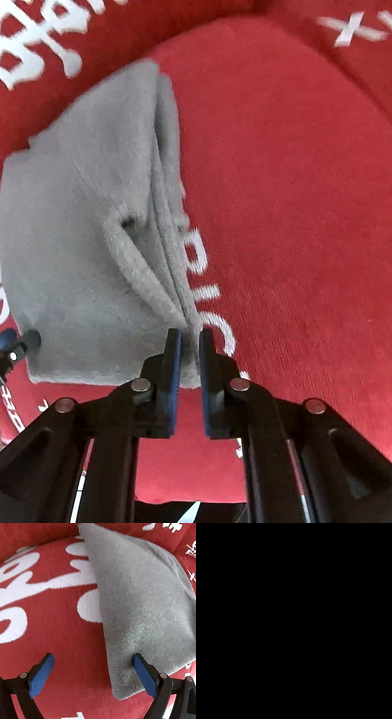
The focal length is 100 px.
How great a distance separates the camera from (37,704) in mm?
97

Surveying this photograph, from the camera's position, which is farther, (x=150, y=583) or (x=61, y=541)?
(x=61, y=541)

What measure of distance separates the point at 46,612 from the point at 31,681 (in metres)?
0.10

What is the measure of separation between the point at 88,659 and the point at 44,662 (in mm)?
57

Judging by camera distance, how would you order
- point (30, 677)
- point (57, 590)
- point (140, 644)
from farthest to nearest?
point (57, 590)
point (140, 644)
point (30, 677)

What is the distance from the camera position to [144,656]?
0.12 m

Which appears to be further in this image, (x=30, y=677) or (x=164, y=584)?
(x=164, y=584)

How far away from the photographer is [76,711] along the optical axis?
106mm

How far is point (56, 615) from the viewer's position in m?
0.14

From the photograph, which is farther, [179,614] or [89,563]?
[89,563]

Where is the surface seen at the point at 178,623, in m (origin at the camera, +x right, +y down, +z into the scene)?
(0.129, 0.003, 0.128)

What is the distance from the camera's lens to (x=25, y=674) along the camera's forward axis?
6.2 centimetres

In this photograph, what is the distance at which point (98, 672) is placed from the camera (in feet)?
0.41

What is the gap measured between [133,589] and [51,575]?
0.13 m

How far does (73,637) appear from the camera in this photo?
132 millimetres

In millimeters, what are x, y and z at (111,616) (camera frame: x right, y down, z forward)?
(17, -6, 131)

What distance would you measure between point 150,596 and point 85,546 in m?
0.16

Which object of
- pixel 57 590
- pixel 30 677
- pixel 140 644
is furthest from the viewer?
pixel 57 590

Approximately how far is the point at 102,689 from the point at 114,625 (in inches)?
3.58

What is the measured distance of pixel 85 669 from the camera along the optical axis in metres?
0.12

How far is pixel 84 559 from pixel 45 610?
0.12 meters

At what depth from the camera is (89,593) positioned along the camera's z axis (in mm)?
150

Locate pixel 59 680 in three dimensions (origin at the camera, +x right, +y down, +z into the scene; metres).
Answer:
(-0.050, 0.079, 0.114)
